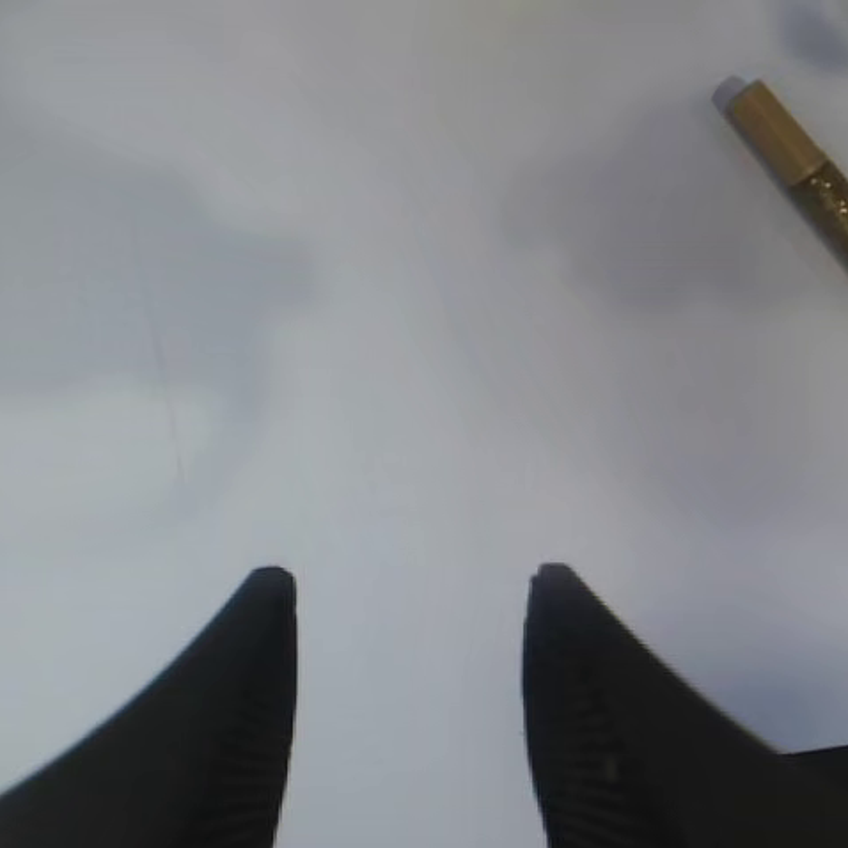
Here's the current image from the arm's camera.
How much left-right adjustment before the fingers are lined up with the gold glue at column 847, row 233? Report lengths in millimeters. From here, 130mm right.
Tool tip moves 380mm along its heading. Still short of the gold glue at column 847, row 233 afterwards? Answer yes or no. No
In image space from the wrist cam, does the gripper go up or down toward the gold glue at column 847, row 233? Up.
